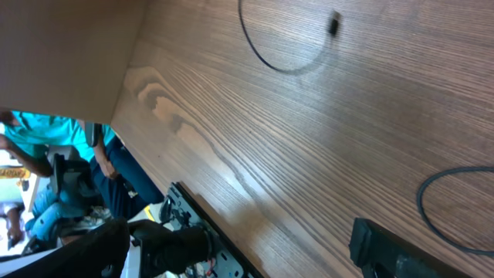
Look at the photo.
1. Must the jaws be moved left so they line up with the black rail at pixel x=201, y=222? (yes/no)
yes
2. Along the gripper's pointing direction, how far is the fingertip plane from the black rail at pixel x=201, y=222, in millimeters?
around 282 mm
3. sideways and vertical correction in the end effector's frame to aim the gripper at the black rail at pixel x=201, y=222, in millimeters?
81 mm to the left, 259 mm down
